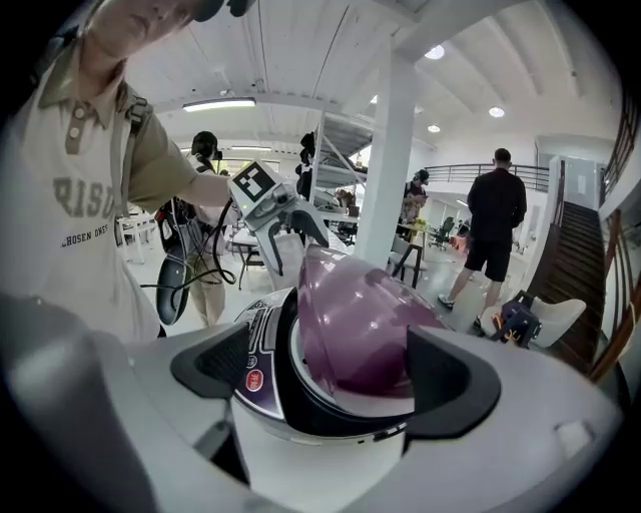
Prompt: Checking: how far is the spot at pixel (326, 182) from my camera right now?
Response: Approx. 1994 mm.

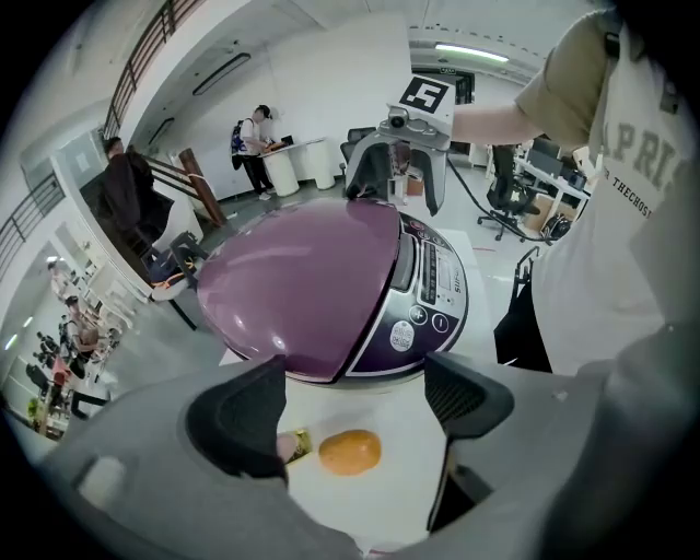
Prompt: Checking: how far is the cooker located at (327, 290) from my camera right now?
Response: Approx. 121 mm.

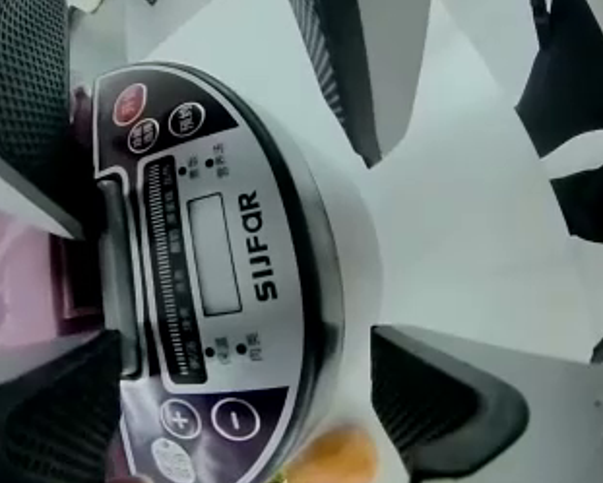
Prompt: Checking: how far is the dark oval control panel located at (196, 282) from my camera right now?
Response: Approx. 93 mm.

